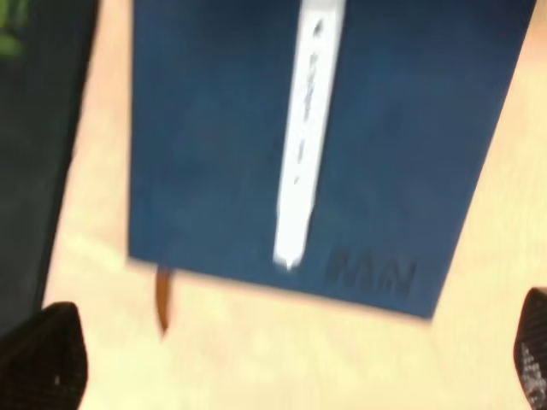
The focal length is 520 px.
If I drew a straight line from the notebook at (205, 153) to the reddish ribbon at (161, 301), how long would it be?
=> The distance is about 9.7 cm.
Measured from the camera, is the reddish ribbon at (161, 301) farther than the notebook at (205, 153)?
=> yes
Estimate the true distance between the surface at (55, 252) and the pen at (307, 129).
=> Close to 15.5 cm.
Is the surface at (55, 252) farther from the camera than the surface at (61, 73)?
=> yes
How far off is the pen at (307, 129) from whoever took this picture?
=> 22.4 cm or so.
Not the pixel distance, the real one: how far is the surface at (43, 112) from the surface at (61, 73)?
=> I'd say 2.2 cm.
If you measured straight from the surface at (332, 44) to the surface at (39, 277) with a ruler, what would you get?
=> Somewhere around 20.1 cm.
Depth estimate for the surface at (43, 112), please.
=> 24.9 cm from the camera.
